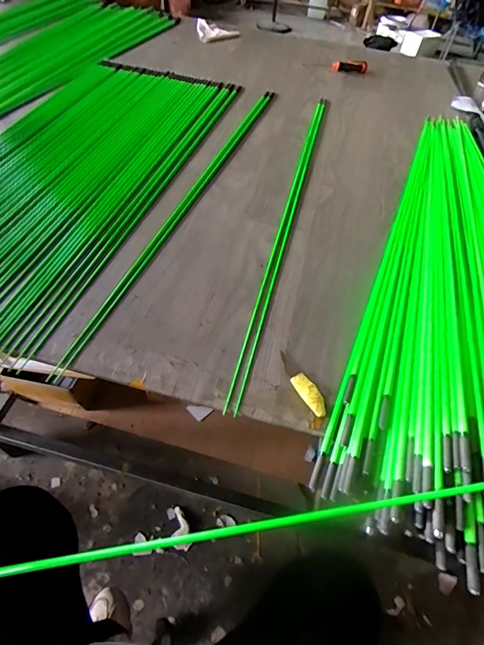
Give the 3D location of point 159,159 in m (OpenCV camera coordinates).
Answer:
(-0.178, -0.351, 0.788)

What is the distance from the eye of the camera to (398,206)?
2.357ft

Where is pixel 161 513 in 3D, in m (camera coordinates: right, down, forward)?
(-0.238, 0.567, 1.084)

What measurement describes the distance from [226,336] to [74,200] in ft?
1.34

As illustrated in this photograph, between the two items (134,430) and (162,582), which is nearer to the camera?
(162,582)

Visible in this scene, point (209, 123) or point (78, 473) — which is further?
point (78, 473)

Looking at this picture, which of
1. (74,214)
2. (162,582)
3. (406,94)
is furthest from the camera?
(406,94)

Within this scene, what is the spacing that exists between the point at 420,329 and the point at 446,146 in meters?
0.60

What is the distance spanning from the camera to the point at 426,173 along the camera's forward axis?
2.574 ft

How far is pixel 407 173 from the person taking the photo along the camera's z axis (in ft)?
2.62

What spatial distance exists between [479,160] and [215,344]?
763 mm

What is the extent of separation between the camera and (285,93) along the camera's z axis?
40.21 inches

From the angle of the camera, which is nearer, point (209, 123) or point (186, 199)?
point (186, 199)

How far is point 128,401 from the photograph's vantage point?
1.11 metres

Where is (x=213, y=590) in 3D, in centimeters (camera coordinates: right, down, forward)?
(-7.4, 70.7, 96.2)

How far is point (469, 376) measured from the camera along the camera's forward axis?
0.44 m

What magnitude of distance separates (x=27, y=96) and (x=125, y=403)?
90.7 centimetres

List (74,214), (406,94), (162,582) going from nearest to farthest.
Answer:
(74,214) < (162,582) < (406,94)

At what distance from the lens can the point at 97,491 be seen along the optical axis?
1131 millimetres

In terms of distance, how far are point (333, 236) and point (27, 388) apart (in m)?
1.01

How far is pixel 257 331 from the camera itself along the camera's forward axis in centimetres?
50.8

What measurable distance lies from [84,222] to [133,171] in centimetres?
19.0

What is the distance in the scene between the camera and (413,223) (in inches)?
26.27
